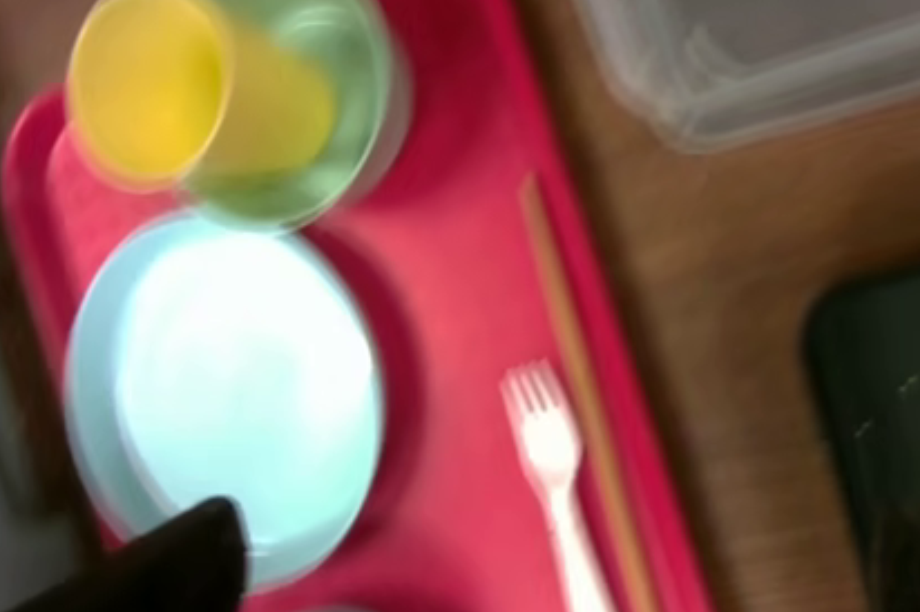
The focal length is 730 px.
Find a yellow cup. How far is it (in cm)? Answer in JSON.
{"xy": [195, 101], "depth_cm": 31.2}
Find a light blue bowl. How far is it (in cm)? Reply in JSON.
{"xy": [224, 396], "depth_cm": 36.8}
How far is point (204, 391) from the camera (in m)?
0.37
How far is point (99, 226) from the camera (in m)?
0.39
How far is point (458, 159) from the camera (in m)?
0.33
